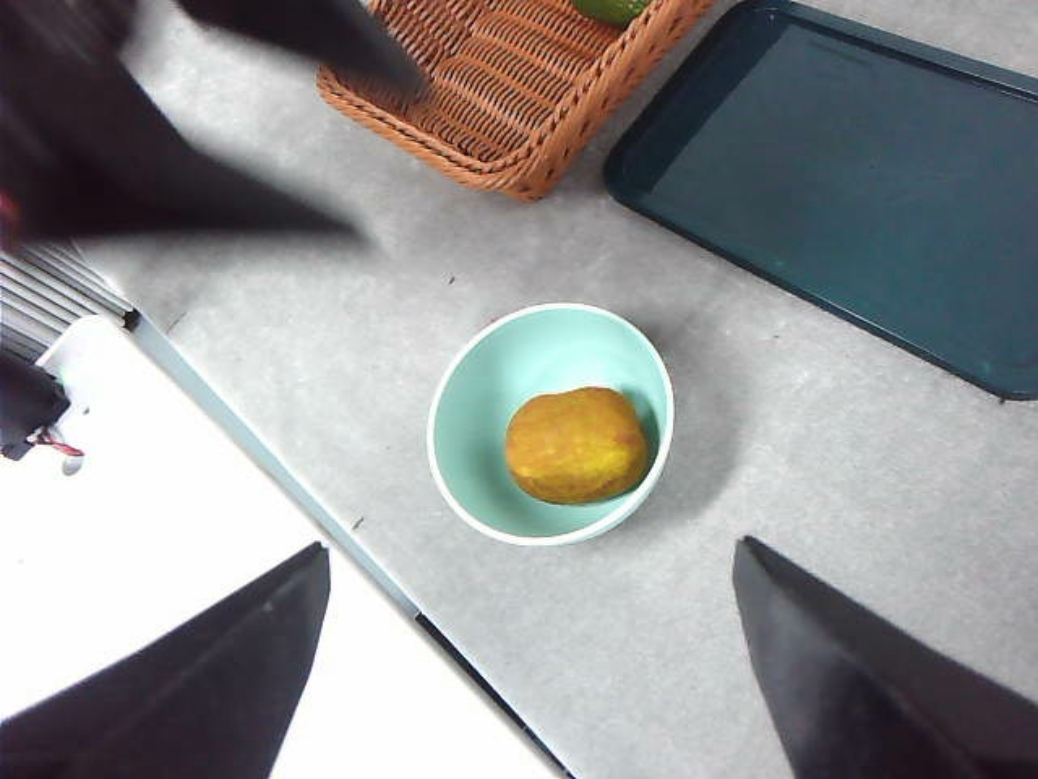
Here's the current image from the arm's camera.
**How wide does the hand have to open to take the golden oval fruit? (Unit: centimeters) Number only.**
6.7

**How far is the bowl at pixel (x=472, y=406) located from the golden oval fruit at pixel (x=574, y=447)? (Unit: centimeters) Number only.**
6.5

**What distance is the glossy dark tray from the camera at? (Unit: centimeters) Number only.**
39.2

